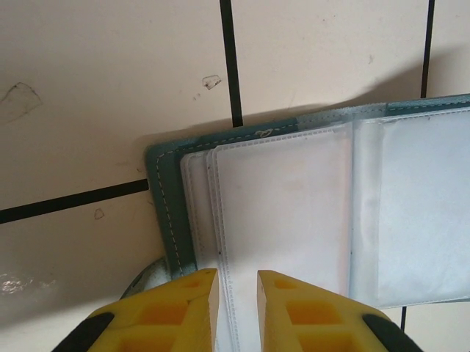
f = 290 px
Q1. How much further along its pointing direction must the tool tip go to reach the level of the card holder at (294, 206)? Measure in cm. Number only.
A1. 2.7

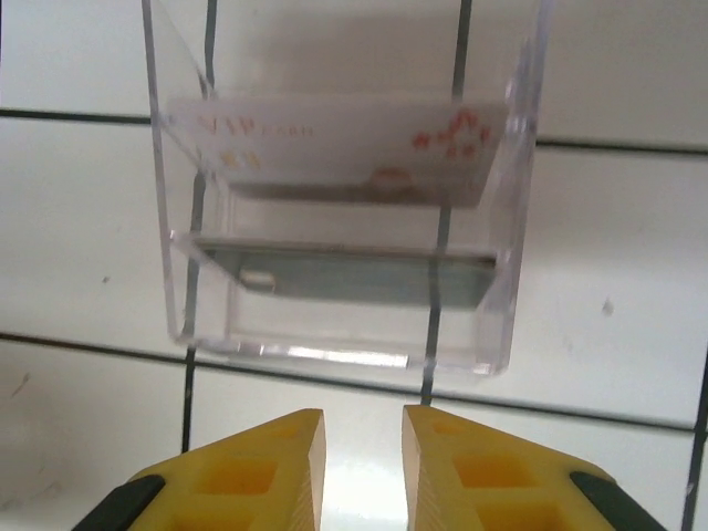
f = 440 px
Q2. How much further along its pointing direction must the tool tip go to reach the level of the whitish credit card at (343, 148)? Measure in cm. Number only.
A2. 5.5

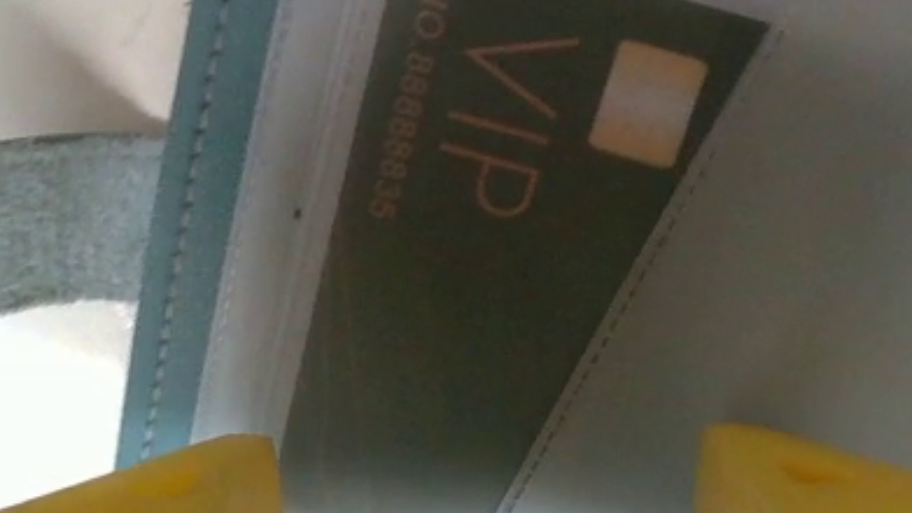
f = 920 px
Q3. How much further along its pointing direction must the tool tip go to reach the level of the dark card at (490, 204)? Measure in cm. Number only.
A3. 1.2

